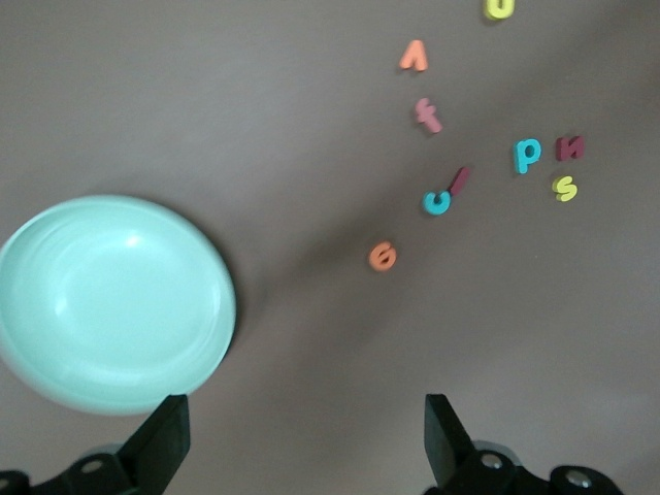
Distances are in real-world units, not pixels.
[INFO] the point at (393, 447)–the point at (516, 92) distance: 39.3 centimeters.
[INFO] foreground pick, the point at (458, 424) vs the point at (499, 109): The point at (458, 424).
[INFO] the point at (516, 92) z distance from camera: 37.6 centimeters.
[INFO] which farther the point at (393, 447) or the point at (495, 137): The point at (393, 447).
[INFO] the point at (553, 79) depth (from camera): 37.8 centimeters.
